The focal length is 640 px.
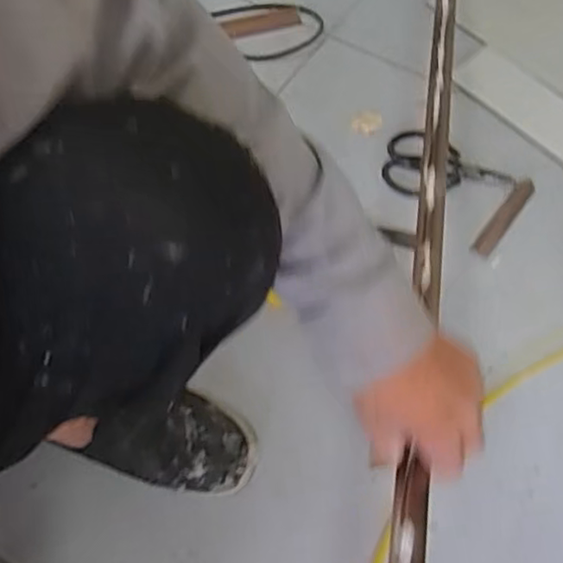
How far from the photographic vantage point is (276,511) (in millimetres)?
621

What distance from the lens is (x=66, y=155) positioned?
280 mm

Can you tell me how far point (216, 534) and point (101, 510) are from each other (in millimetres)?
114

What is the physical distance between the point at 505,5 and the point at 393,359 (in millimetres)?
771

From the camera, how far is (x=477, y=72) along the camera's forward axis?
0.891 m

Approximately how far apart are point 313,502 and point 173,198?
441 millimetres

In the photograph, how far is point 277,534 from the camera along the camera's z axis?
1.999 feet

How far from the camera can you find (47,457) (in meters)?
0.644

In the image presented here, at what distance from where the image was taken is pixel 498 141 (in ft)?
2.719

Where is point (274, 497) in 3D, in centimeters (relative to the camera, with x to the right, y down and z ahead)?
(-0.4, 22.2, 63.0)

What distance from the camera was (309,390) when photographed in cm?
67.3

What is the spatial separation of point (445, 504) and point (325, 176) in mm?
391

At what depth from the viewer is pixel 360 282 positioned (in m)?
0.384

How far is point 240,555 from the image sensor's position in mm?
602

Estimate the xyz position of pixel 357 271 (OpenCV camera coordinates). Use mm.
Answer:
(49, -4, 386)

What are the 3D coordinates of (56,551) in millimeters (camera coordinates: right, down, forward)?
(-208, 259, 609)
